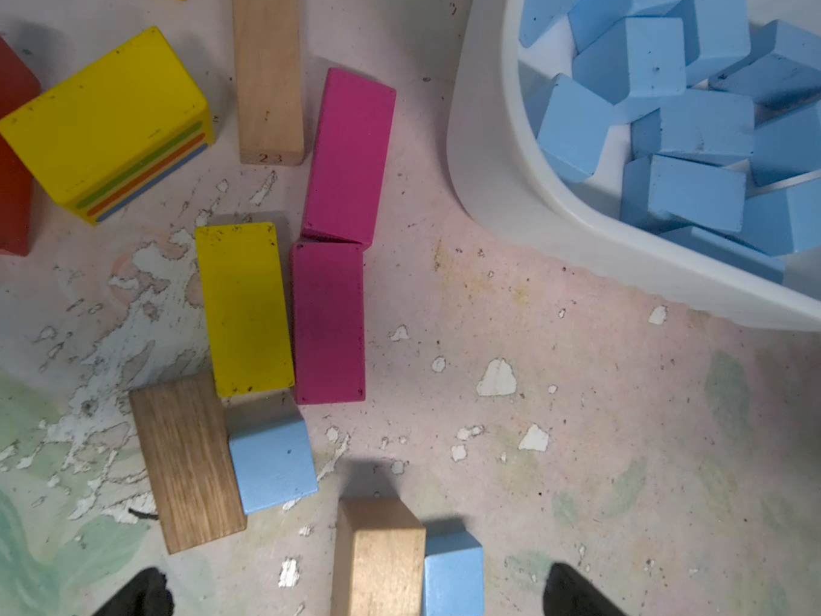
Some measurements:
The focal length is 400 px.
If the frame were rotated by two half-turns, where would the brown wooden block at 185,459 sit relative to the tan wooden block at 376,585, right or left? Left
Would it be a mistake to describe the blue cube at 451,577 as being to the right of the brown wooden block at 185,459 in this photo? No
